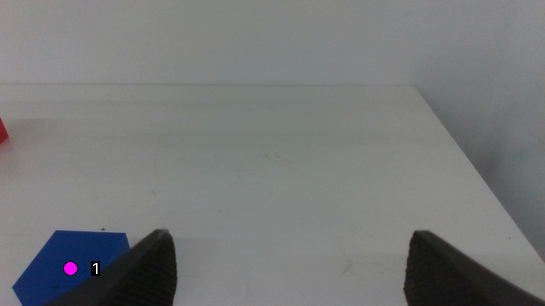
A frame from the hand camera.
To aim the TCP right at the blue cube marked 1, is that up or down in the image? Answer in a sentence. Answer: It has to go down to point at the blue cube marked 1.
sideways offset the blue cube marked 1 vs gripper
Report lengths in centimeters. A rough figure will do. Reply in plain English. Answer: 13 centimetres to the left to line up with the blue cube marked 1.
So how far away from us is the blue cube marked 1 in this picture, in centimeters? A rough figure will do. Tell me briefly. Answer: About 24 centimetres from the camera.
